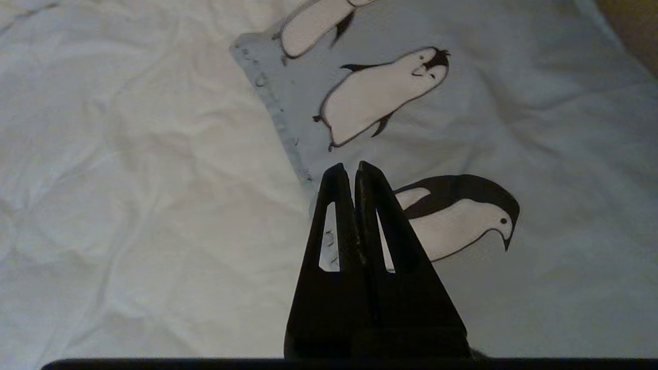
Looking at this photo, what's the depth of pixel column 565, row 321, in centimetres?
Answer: 19.2 centimetres
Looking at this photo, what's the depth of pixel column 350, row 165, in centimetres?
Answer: 28.1 centimetres
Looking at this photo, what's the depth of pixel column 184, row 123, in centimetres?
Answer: 51.3 centimetres
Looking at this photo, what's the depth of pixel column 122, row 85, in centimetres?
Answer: 57.4 centimetres
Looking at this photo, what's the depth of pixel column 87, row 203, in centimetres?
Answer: 50.0 centimetres
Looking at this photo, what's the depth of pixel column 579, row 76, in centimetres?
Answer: 23.0 centimetres
